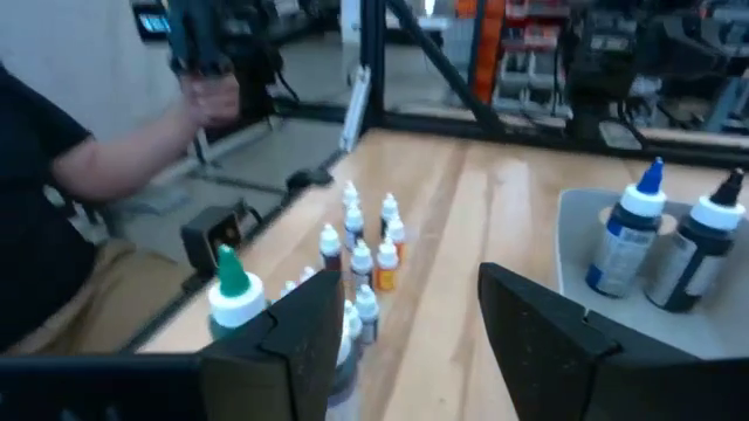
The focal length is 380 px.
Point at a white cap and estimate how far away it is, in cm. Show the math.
Position in the image: (368, 308)
Edges: (362, 285), (370, 319)
Size in the image = sqrt((370 - 362)^2 + (319 - 285)^2) = 35 px
True size: about 2.5 cm
Distance = focal length * true size / size in the image = 380 * 2.5 / 35 = 27.1 cm
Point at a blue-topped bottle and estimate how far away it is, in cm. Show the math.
Position in the image: (633, 223)
Edges: (603, 294), (660, 161)
Size in the image = sqrt((660 - 603)^2 + (294 - 161)^2) = 145 px
True size: about 11.9 cm
Distance = focal length * true size / size in the image = 380 * 11.9 / 145 = 31.2 cm
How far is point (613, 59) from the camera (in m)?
0.436
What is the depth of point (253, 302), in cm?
19.1
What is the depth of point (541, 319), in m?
0.074
